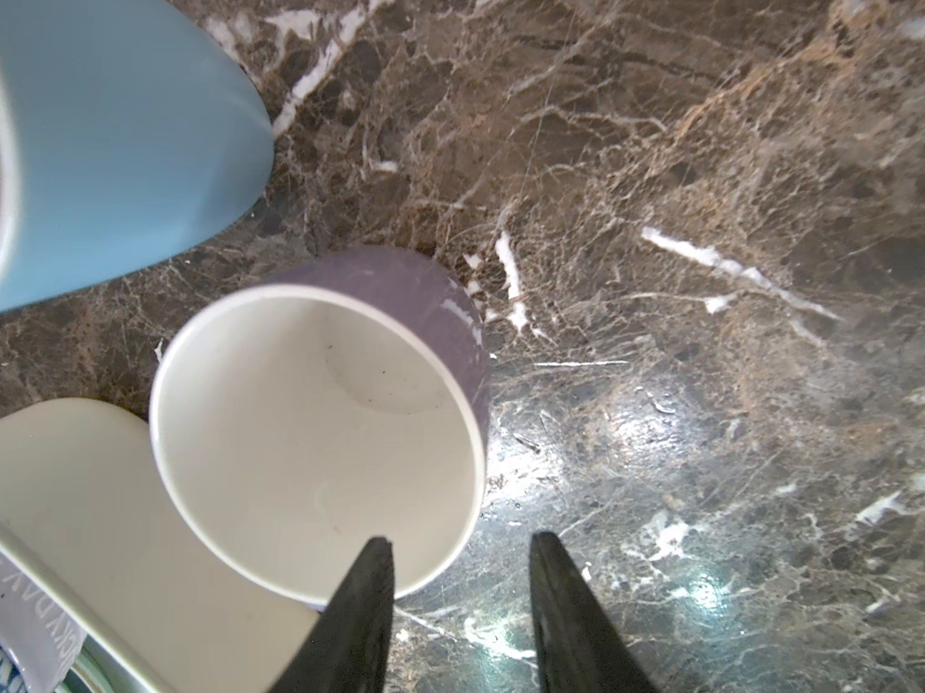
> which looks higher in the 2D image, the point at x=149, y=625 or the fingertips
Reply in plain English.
The fingertips are higher in the 2D image.
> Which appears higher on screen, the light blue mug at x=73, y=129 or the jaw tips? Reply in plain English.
In the picture, the light blue mug at x=73, y=129 appears higher than the jaw tips.
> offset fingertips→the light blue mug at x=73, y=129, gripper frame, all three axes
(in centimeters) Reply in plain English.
Estimate: 6.9 cm to the left, 8.3 cm up and 2.0 cm forward.
